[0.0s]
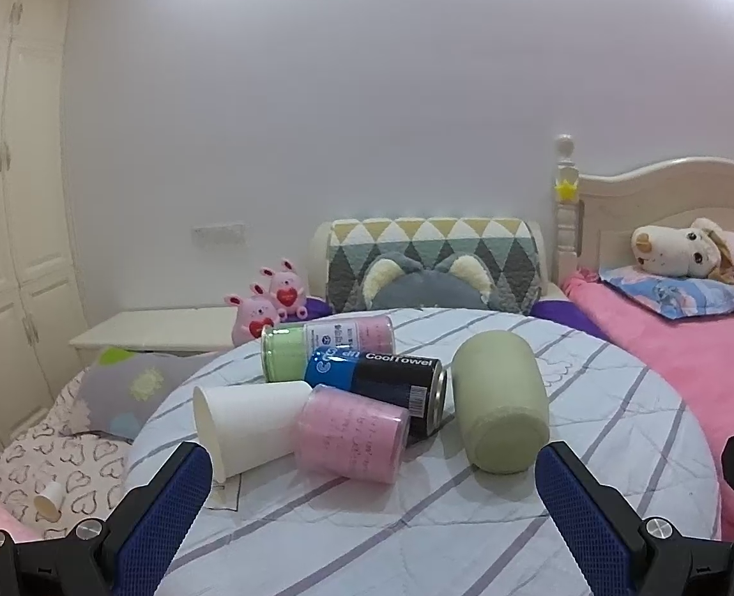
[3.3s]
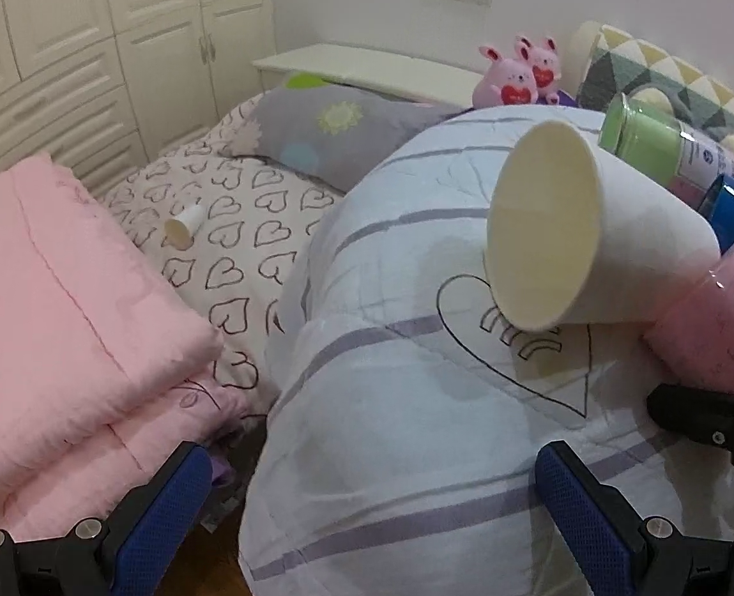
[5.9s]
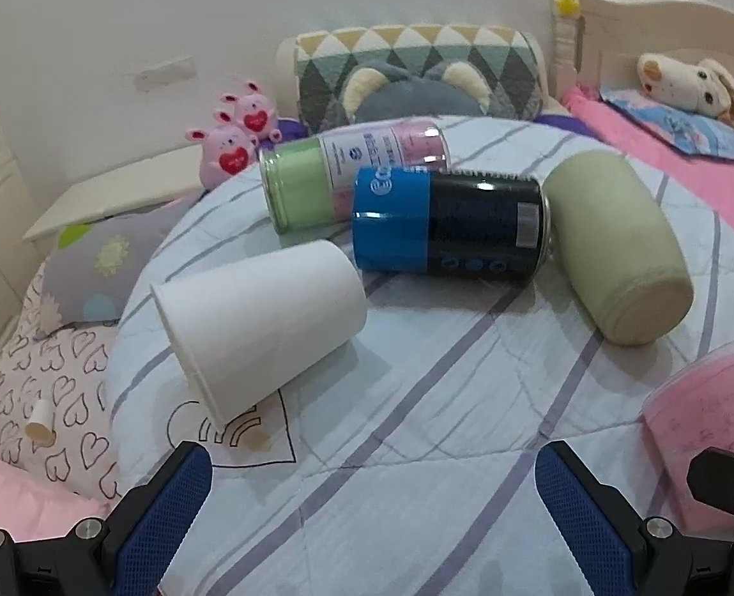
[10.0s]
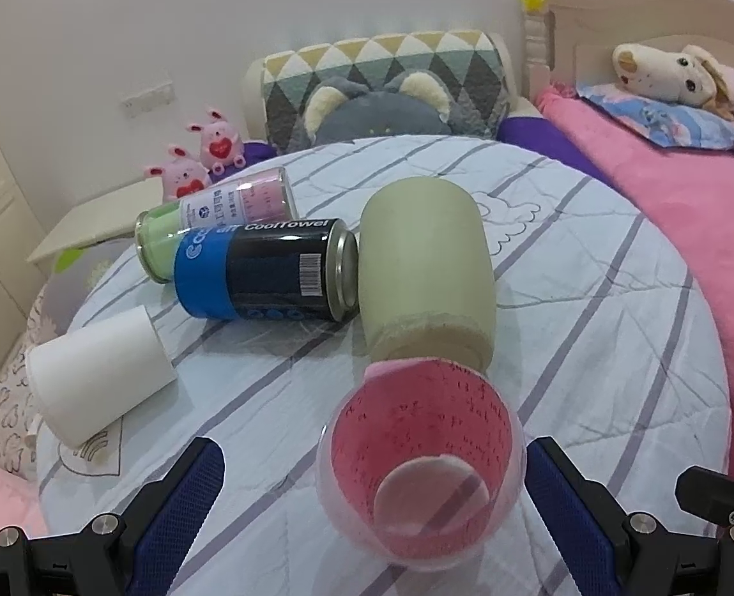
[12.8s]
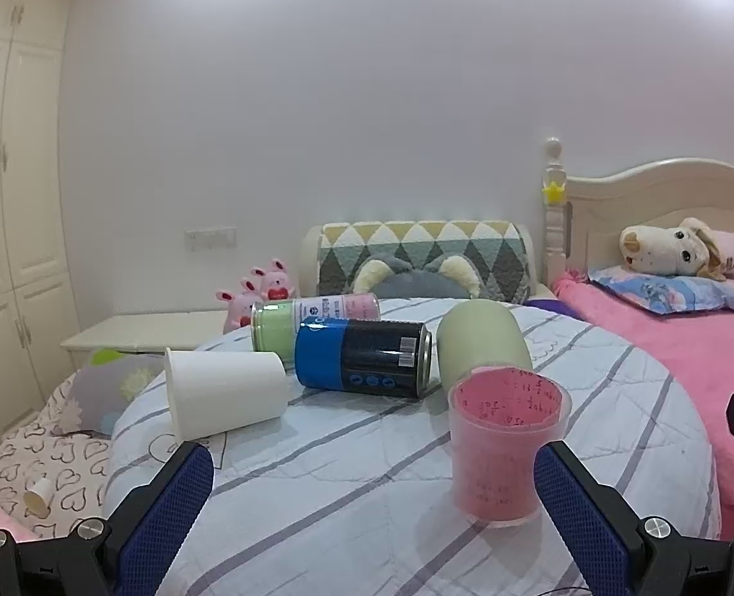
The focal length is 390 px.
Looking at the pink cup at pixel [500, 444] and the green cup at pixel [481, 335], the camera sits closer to the pink cup.
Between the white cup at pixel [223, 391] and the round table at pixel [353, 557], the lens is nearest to the round table.
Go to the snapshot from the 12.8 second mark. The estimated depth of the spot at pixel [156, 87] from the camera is 134.5 centimeters.
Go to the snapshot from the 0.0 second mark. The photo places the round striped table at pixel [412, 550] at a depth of 19.3 centimeters.
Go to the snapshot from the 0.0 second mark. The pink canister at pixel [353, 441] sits 24.1 centimeters from the camera.
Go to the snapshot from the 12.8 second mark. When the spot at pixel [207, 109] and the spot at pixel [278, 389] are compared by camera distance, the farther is the spot at pixel [207, 109].
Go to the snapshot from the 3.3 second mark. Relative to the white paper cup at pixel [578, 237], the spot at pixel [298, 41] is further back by 145.9 centimeters.
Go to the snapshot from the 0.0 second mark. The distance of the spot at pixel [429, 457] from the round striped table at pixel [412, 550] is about 9.1 centimeters.
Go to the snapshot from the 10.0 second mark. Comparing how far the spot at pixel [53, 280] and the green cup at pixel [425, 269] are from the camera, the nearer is the green cup at pixel [425, 269].
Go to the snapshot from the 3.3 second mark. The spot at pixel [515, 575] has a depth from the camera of 8.3 centimeters.
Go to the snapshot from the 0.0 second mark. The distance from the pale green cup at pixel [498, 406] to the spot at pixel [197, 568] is 21.9 centimeters.
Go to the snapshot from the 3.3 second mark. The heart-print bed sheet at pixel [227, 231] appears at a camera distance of 83.8 centimeters.
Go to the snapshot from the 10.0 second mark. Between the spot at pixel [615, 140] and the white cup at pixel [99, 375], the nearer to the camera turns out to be the white cup at pixel [99, 375].
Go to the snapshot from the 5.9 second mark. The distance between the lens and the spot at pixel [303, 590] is 11.8 centimeters.
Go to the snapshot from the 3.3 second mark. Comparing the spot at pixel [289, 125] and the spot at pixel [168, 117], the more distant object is the spot at pixel [168, 117].
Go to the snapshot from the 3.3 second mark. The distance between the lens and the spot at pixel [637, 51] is 68.7 centimeters.
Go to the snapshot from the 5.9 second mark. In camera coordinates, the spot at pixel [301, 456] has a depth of 16.0 centimeters.
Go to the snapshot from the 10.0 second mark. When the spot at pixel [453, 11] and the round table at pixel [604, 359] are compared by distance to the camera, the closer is the round table at pixel [604, 359].
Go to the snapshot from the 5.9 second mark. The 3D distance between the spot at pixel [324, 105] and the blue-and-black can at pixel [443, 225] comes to 89.7 centimeters.
